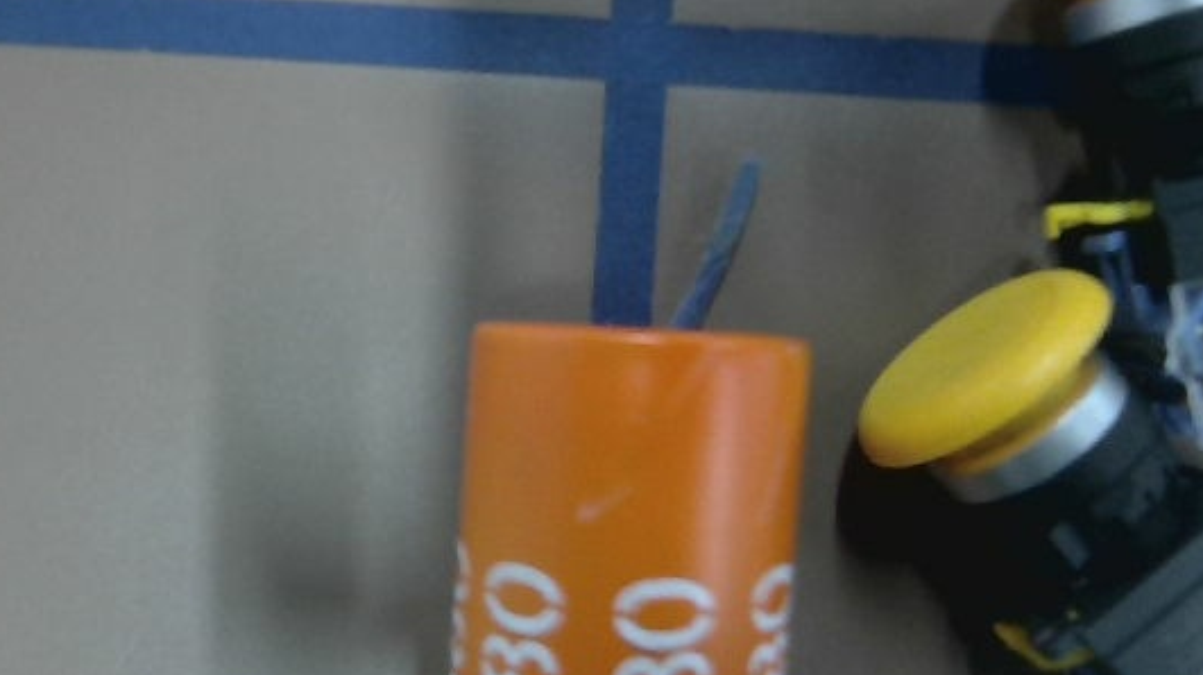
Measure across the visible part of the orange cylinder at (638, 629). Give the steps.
True span ≈ 3.9 cm
Edge pixels: (454, 618), (784, 639)
Apparent span = √((784 − 454)² + (639 − 618)²) = 331 px
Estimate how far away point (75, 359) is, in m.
0.17
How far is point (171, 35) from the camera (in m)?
0.17
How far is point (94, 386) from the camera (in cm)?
17.3
